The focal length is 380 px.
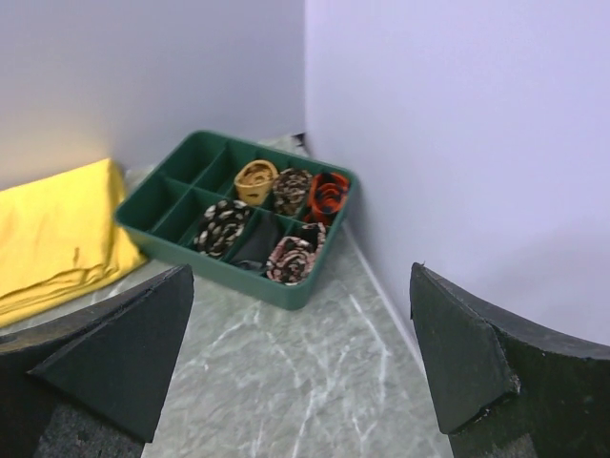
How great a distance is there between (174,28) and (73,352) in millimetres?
615

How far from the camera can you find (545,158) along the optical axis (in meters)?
0.270

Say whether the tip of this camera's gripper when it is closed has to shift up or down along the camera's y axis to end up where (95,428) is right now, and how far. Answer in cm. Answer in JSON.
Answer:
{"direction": "down", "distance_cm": 2.7}

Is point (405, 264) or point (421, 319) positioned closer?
point (421, 319)

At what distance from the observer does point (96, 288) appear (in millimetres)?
547

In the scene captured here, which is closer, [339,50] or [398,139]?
[398,139]

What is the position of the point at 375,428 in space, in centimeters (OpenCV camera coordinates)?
(7.6, 24.1, 44.6)

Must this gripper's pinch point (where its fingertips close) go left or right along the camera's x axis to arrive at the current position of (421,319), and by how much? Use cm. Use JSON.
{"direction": "right", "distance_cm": 4.3}

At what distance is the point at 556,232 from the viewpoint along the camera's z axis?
0.278 m

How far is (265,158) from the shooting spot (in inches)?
25.24

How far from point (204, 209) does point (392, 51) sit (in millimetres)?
381

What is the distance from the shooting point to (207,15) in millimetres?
572

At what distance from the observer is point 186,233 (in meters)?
0.613

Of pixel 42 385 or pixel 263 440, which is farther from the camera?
pixel 263 440

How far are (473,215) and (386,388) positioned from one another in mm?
253

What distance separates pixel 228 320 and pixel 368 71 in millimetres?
385

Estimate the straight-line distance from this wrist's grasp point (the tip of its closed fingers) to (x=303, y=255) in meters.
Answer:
0.375

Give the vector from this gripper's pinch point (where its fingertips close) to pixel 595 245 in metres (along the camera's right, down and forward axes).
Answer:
(0.198, -0.006, 0.102)

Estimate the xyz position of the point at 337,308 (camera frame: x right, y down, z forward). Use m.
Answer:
(0.037, 0.118, 0.542)

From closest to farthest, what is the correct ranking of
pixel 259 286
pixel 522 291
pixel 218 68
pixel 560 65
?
pixel 560 65 → pixel 522 291 → pixel 259 286 → pixel 218 68

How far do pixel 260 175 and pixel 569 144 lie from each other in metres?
0.461

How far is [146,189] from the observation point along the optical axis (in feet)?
1.916

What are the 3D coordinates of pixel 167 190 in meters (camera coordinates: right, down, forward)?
(-0.242, -0.062, 0.623)

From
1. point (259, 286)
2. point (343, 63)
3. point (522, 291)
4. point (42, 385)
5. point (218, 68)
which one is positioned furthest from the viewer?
point (218, 68)

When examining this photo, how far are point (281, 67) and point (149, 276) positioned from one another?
427mm

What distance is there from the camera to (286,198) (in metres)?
0.584

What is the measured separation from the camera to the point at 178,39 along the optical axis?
583 millimetres
